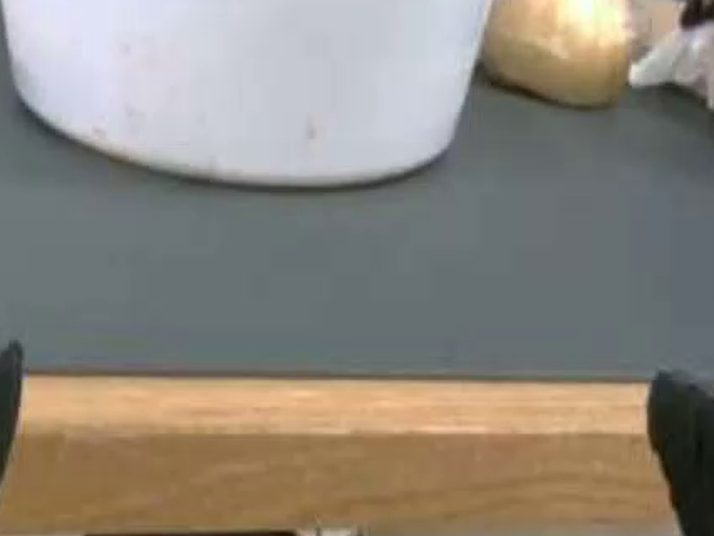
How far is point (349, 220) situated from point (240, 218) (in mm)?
39

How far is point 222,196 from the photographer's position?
29.4cm

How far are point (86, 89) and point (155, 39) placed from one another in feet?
0.107

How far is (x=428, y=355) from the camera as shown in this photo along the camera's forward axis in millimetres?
232

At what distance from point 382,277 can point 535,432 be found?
0.230 ft

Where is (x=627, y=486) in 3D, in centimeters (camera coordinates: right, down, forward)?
(7.1, 4.4, 22.2)

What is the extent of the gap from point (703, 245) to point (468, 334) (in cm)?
13.1

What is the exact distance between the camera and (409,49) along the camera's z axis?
0.302 m

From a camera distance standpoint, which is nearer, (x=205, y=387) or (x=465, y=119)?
(x=205, y=387)

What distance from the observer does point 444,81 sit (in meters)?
0.325

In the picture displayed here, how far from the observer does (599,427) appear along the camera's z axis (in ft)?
0.720

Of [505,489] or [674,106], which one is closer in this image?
[505,489]

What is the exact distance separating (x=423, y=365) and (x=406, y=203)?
0.321 feet

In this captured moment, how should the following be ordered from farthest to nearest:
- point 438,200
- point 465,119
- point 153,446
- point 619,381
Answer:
point 465,119 → point 438,200 → point 619,381 → point 153,446

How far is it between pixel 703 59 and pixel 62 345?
0.424m

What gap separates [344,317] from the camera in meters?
0.240

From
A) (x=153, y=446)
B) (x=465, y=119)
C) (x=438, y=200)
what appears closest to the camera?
(x=153, y=446)

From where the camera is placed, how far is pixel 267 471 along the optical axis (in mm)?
197

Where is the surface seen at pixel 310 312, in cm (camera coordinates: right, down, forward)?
(-1.4, 1.0, 24.0)

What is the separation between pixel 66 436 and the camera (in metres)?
0.184

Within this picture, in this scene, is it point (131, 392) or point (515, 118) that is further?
point (515, 118)

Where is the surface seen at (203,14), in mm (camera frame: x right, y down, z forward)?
(-50, -61, 267)

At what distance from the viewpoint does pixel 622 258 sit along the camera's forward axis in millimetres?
308
